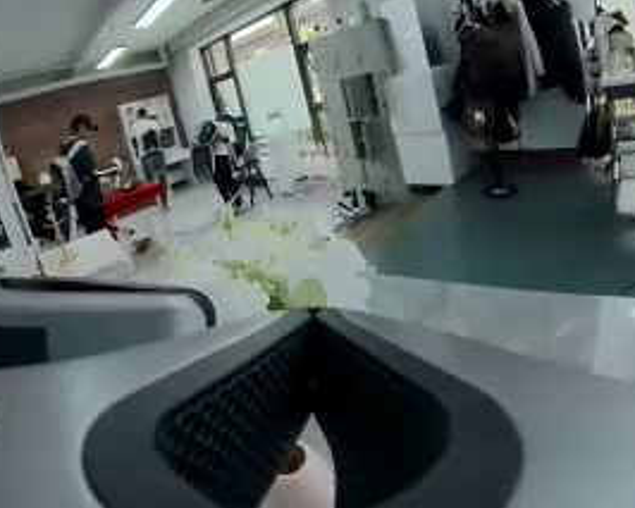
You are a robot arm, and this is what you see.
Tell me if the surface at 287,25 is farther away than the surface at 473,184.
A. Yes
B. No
A. Yes

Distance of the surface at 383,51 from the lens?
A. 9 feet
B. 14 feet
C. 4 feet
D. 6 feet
A. 9 feet

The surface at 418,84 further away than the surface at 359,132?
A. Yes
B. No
B. No

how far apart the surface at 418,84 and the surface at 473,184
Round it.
3 feet.

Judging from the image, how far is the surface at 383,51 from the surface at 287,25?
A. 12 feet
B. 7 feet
B. 7 feet

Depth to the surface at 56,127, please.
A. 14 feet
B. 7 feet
A. 14 feet

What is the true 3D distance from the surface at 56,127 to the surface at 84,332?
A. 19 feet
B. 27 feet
A. 19 feet

